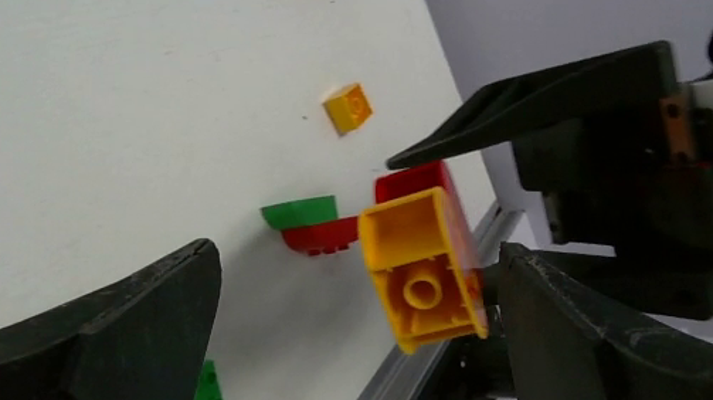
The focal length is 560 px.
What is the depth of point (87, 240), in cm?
29.6
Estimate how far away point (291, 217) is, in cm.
39.1
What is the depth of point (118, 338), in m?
0.092
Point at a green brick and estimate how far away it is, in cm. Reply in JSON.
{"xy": [316, 210], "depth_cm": 40.2}
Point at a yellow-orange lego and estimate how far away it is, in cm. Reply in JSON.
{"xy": [413, 236], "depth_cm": 21.1}
